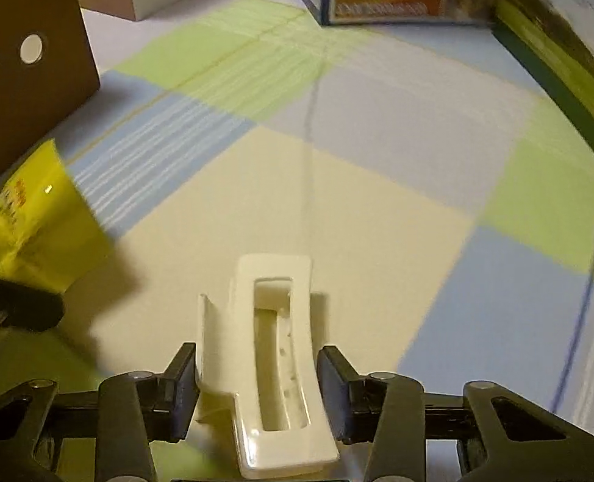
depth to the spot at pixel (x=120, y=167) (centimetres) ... 24.5
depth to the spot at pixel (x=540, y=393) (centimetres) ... 17.1
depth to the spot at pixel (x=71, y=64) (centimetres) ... 25.9
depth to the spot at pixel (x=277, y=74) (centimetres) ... 31.0
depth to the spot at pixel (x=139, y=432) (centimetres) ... 7.0
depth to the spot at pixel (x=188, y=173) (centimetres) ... 24.4
